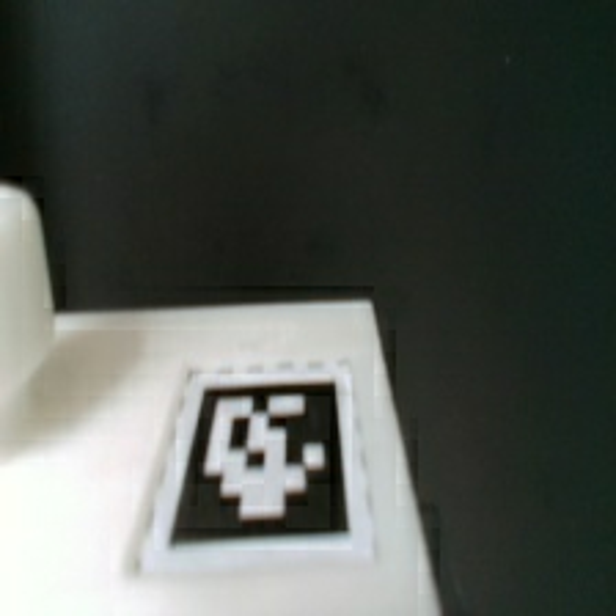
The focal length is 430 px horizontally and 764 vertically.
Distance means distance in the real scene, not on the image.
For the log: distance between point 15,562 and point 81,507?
0.4 in
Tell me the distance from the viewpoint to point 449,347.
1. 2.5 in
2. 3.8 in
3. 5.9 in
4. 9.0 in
3
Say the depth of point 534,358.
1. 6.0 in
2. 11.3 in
1
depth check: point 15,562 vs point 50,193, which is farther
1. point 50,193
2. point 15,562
1
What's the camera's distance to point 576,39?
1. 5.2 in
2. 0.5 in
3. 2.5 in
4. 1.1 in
1
